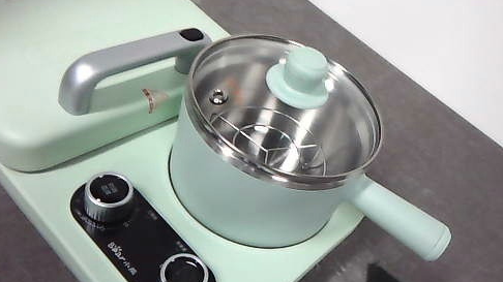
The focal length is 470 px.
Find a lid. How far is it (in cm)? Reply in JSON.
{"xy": [283, 134], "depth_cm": 40.4}
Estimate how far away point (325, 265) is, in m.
0.446
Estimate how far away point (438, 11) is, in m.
0.669
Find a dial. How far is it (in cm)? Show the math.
Position in the image: (110, 191)
Edges: (108, 173), (108, 222)
Apparent size = 222 - 173 = 49 px
Actual size ≈ 3.7 cm
Depth = focal length * actual size / apparent size = 470 * 3.7 / 49 = 35.5 cm
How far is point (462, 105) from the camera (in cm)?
70.1
